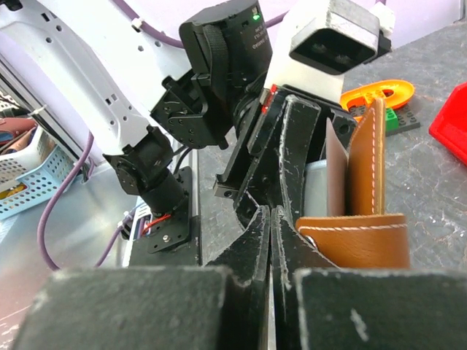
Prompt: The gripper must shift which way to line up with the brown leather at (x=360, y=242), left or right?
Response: right

